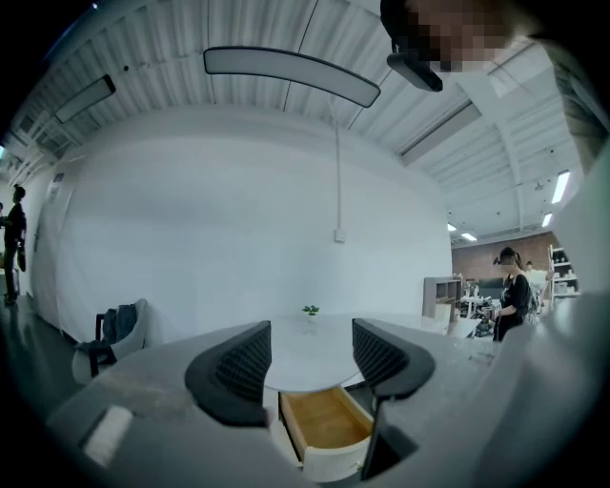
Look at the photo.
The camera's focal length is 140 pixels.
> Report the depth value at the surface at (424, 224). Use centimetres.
143 centimetres.
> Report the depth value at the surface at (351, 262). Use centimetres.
104 centimetres.
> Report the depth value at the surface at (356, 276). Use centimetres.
104 centimetres.
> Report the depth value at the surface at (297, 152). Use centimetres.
105 centimetres.
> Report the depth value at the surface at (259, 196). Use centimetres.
91 centimetres.
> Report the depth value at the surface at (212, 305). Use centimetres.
73 centimetres.
